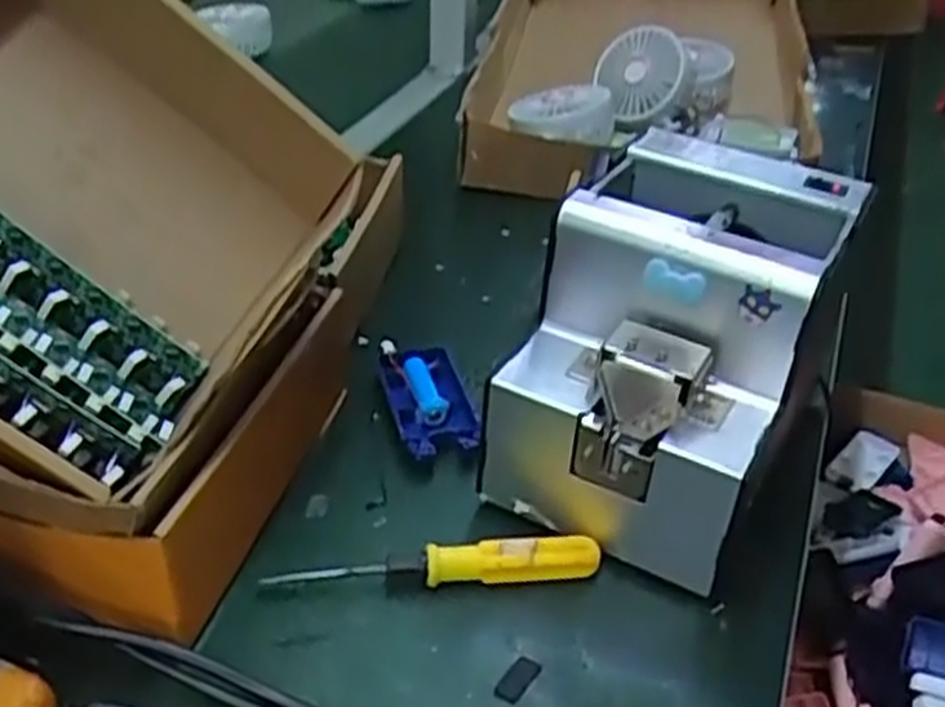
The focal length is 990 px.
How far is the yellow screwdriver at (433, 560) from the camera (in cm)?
46.4
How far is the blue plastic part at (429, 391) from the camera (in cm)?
56.6
